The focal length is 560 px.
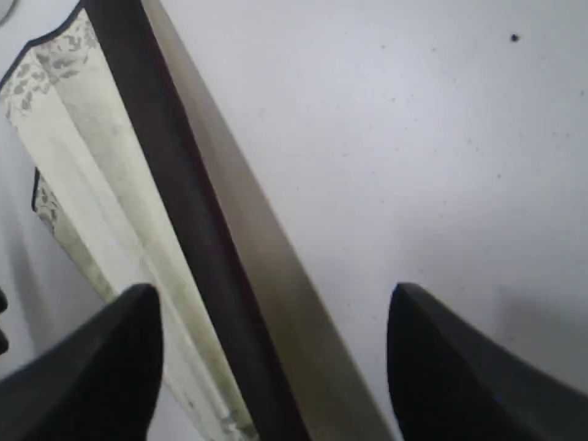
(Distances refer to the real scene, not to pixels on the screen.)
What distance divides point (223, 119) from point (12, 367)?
0.280 meters

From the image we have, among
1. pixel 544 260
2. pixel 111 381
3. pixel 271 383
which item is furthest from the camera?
pixel 271 383

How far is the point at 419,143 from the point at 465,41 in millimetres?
25

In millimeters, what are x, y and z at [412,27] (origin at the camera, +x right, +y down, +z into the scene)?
(27, -44, 127)

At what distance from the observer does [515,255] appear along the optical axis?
12.1cm

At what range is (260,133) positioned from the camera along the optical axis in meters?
0.165

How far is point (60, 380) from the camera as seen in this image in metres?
0.077

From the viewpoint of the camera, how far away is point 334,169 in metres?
0.149

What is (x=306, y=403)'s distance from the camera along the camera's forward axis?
173 millimetres

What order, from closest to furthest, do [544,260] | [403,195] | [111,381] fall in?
[111,381]
[544,260]
[403,195]

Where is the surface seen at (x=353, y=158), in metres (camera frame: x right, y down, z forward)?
(0.015, -0.016, 0.145)

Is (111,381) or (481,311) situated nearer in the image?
(111,381)

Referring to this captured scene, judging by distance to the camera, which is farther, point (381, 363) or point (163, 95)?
point (163, 95)

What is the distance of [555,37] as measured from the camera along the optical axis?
108 mm

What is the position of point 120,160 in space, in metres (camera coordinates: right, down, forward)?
(-0.060, -0.021, 0.191)

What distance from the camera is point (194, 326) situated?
179 mm

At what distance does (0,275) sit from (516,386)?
1.158 feet

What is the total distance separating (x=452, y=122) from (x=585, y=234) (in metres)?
0.035

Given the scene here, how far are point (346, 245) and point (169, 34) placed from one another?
99 mm

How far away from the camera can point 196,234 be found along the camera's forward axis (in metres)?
0.169

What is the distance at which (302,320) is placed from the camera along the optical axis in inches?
6.64

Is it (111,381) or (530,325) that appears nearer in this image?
(111,381)
